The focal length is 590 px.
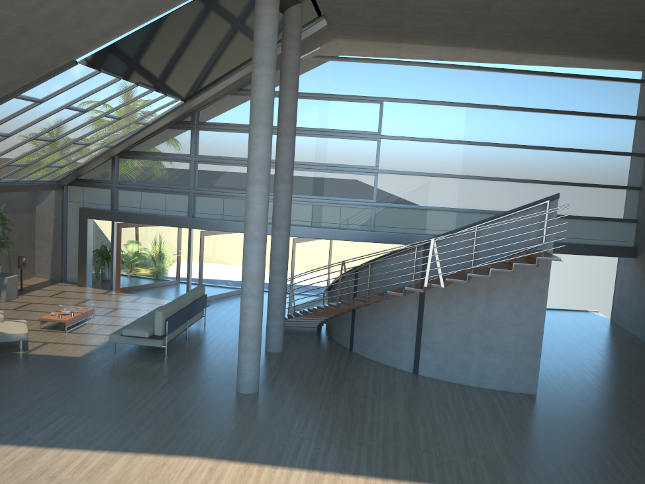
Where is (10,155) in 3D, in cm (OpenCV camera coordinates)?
(-663, -185, 1256)

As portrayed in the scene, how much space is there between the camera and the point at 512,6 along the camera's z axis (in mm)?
11199

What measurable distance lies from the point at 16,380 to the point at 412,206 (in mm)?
9969

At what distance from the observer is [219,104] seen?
15.7m

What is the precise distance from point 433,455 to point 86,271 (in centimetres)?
1239

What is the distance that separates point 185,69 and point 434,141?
667 centimetres

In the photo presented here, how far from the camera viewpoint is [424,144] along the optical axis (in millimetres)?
15404

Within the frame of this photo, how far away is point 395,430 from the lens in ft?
28.7

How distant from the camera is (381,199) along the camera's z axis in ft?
51.2

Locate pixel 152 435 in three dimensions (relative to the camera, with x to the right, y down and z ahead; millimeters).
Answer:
(-2334, 2657, 8089)

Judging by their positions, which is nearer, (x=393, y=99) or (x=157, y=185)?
(x=393, y=99)

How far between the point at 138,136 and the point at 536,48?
10.3m

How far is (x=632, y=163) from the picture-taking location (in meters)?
15.8

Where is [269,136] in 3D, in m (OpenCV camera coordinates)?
(-0.84, -1.68, 9.36)

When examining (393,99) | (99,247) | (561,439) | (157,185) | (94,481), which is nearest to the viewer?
(94,481)

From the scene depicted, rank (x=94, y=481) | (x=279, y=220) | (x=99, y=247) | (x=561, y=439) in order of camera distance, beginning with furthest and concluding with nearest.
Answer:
(x=99, y=247) → (x=279, y=220) → (x=561, y=439) → (x=94, y=481)

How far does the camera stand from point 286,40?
11.4 m

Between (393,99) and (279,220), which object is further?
(393,99)

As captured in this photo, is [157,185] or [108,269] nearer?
[157,185]

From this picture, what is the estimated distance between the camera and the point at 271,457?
767 cm

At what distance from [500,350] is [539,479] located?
10.7 ft

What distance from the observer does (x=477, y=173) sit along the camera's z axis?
15562 mm

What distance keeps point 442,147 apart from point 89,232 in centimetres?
1019
